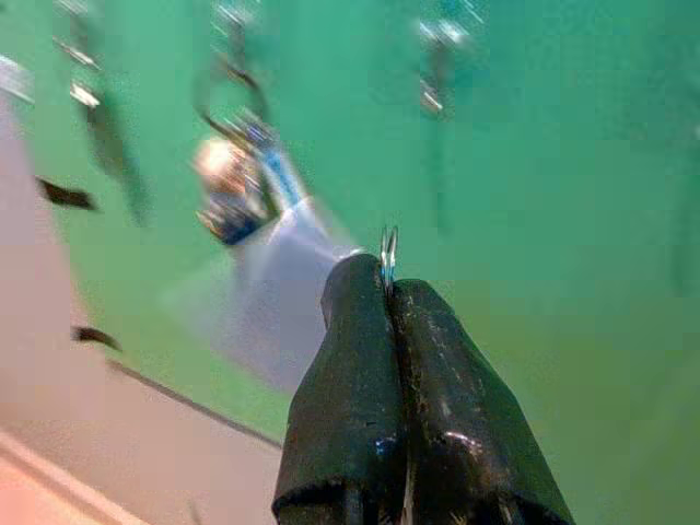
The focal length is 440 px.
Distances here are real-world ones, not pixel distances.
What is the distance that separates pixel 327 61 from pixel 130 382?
398 mm

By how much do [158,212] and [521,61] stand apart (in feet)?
0.74

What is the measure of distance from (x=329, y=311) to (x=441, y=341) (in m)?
0.02

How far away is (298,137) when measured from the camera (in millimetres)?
208

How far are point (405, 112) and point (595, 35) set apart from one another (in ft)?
0.23

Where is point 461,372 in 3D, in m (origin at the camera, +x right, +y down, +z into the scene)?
(0.016, 0.016, 0.065)

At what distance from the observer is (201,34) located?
20.6cm

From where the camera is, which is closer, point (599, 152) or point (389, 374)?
point (389, 374)

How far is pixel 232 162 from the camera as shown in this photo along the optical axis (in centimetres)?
19.7

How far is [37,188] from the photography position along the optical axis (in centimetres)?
34.8

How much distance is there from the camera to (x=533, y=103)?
16.4 cm

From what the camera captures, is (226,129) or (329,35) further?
(226,129)

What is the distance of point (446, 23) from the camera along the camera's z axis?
161 mm

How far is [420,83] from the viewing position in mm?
175

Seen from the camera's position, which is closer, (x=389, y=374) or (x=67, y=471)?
(x=389, y=374)

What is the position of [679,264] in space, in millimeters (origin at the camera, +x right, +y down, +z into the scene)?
(121, 1, 164)

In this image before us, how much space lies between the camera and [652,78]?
0.468 ft
